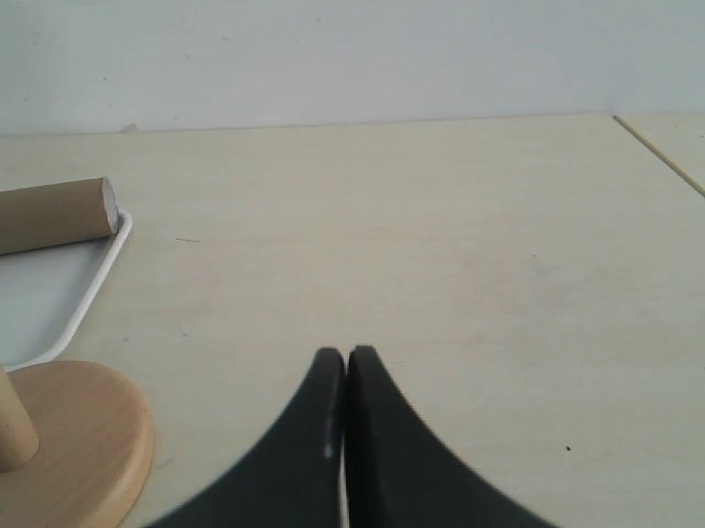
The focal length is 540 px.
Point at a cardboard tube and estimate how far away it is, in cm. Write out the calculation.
Location: (72, 211)
Edges: (51, 184), (61, 243)
Apparent size = sqrt((61 - 51)**2 + (243 - 184)**2) = 60 px
Real size ~ 4.8 cm
Depth = focal length * real size / apparent size = 540 * 4.8 / 60 = 43.2 cm
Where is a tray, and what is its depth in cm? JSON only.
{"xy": [50, 285], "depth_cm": 41.6}
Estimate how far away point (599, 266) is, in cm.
42.0
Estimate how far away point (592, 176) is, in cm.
54.1
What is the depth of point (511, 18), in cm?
59.2
